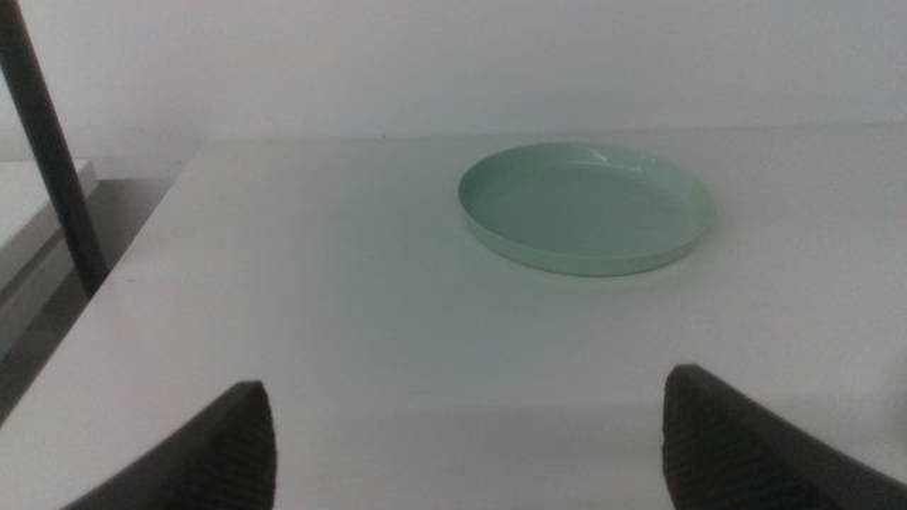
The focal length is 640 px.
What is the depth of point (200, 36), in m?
0.574
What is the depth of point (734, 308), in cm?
39.3
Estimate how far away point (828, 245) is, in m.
0.455
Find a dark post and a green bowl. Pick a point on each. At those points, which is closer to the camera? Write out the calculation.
Dark post: at (26, 84), depth ≈ 36.2 cm
Green bowl: at (587, 210), depth ≈ 49.7 cm
Depths: 36.2 < 49.7
Closer: dark post
